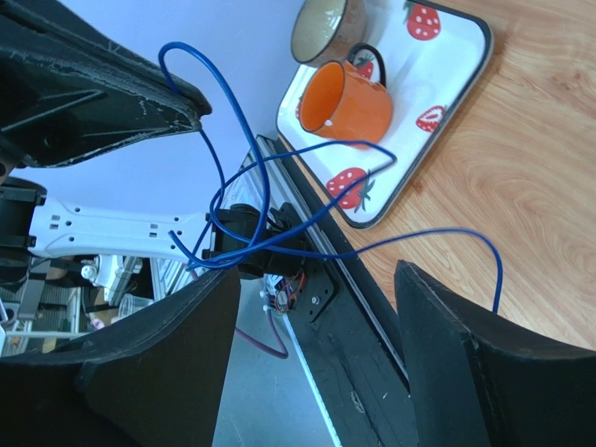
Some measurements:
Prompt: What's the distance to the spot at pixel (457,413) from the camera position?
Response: Roughly 0.080 m from the viewpoint.

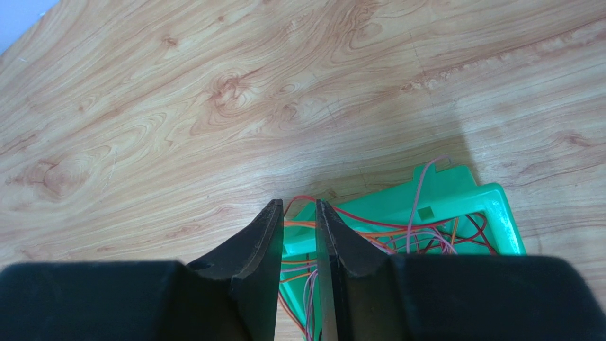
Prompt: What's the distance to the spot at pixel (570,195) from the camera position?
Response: Roughly 0.195 m from the viewpoint.

